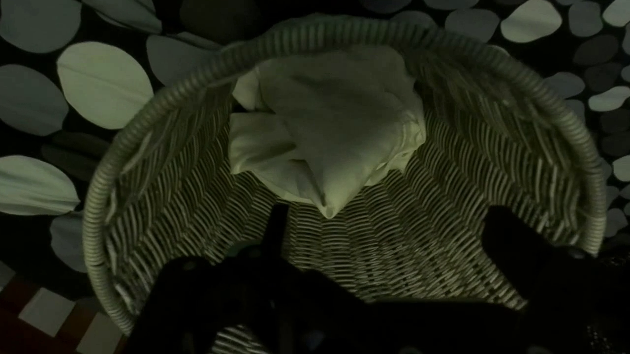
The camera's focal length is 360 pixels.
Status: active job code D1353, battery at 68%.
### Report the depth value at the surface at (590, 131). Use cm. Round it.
46 centimeters

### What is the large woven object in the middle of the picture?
It is a wicker basket.

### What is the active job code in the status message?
The code is D1353.

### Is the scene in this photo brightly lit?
No, the scene is quite dark.

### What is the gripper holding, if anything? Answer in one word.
Nothing.

